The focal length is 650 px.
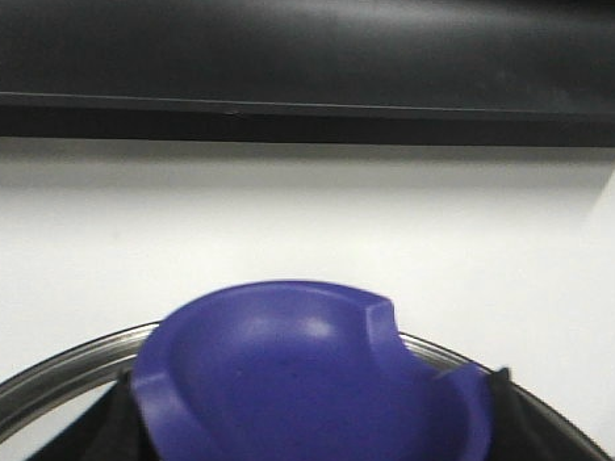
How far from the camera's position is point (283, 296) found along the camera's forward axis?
0.14 m

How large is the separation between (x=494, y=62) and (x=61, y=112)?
0.806 feet

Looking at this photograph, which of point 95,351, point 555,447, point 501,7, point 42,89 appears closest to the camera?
point 555,447

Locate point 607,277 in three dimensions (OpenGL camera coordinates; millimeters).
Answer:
(241, -38, -519)

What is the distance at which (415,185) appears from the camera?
45.4 cm

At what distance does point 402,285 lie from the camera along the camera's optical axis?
1.558 ft

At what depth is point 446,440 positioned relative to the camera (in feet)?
0.34

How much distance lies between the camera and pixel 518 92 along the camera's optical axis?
38.7 centimetres

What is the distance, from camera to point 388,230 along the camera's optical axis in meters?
0.46

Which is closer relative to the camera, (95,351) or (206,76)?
(95,351)

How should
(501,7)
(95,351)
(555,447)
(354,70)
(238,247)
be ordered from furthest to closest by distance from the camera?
1. (238,247)
2. (501,7)
3. (354,70)
4. (95,351)
5. (555,447)

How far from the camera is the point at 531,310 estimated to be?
1.674 ft

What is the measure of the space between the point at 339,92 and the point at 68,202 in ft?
0.58

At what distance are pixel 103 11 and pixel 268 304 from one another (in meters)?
0.26

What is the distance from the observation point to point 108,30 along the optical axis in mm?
336

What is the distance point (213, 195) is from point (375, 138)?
0.378 ft

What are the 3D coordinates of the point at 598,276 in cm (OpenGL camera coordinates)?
(23.2, -3.7, -51.6)

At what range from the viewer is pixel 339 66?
362 millimetres

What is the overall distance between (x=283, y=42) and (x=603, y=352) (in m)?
0.38

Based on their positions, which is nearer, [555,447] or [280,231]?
[555,447]

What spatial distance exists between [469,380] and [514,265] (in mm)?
405

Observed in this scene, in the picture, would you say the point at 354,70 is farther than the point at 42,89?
Yes

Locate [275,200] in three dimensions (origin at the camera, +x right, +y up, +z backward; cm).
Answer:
(-2.1, 2.0, -43.0)
